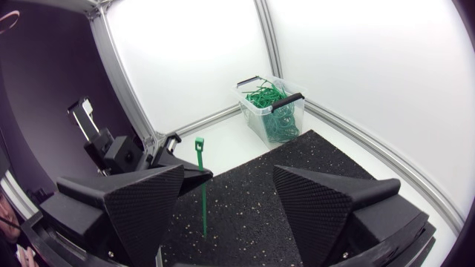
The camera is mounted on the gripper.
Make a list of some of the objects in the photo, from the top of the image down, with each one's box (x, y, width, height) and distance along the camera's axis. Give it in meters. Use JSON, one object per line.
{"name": "clear plastic bin", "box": [232, 76, 75, 73], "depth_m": 0.515}
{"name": "black speckled mat", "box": [162, 131, 212, 135], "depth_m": 0.347}

